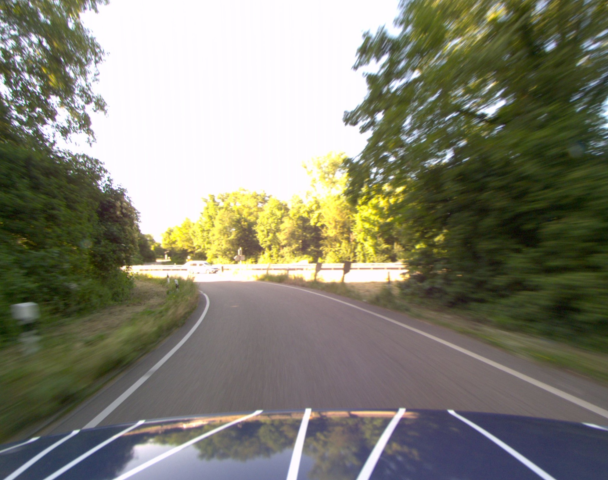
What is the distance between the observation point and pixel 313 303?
1094cm

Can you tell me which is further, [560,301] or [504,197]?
[504,197]

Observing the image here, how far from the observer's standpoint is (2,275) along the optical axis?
727cm

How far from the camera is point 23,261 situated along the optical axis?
8.34 meters

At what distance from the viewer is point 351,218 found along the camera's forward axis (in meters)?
71.0

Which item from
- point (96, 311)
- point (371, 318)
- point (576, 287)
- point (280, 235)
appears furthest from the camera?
point (280, 235)

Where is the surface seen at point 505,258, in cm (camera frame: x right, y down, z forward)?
(466, 44, 635)

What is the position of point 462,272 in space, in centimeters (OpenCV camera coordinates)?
(427, 88, 736)

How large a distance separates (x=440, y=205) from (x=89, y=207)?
1359cm

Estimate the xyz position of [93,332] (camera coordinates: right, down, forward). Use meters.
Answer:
(-6.08, 2.68, 7.89)

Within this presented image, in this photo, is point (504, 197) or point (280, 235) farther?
point (280, 235)

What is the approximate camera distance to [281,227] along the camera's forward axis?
68.1 meters

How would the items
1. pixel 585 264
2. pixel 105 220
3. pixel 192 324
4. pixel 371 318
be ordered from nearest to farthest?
pixel 585 264
pixel 371 318
pixel 192 324
pixel 105 220

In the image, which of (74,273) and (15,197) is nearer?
(15,197)

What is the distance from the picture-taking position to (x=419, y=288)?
11258mm

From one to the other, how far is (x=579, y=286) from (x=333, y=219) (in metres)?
58.6

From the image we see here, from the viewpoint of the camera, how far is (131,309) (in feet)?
39.1

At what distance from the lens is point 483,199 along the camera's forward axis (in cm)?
665

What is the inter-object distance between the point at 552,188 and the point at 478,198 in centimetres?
136

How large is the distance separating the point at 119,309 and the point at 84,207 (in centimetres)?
477

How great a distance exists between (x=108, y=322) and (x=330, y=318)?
745 centimetres

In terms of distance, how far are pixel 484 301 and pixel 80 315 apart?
13102 millimetres

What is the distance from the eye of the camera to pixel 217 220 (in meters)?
73.2
